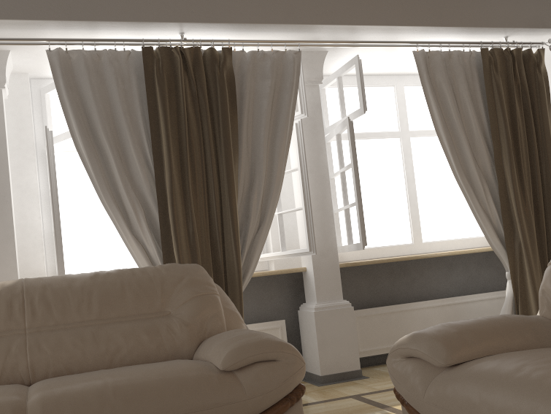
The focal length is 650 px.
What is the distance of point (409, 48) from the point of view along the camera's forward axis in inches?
189

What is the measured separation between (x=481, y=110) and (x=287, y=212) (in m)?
1.55

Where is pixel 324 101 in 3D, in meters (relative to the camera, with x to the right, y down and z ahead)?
(0.38, -0.82, 5.14)

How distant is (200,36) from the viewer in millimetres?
4072

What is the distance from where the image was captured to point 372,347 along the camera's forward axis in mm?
4834

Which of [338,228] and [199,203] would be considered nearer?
[199,203]

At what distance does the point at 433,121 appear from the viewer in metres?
4.53

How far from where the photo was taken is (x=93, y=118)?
3.76m

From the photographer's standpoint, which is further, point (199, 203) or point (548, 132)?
point (548, 132)

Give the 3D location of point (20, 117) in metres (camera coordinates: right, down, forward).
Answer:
(-1.70, -0.60, 4.30)

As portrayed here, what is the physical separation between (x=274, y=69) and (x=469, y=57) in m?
1.50

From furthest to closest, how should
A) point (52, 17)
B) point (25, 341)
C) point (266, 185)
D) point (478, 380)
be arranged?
point (266, 185) > point (52, 17) > point (25, 341) > point (478, 380)

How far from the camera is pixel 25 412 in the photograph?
2.20m

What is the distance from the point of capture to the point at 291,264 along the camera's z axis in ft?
15.8

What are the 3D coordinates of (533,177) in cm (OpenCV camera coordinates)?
(184, -21, 469)

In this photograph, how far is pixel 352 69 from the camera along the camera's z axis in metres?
4.71

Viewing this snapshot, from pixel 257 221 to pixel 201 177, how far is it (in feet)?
1.50

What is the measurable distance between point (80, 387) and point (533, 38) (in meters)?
4.14

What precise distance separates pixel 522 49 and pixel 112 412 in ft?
14.1

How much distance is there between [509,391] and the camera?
1.77 meters

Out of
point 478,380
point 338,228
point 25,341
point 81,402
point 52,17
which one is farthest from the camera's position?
point 338,228

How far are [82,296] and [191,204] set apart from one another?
104cm

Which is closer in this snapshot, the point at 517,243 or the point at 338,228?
the point at 517,243
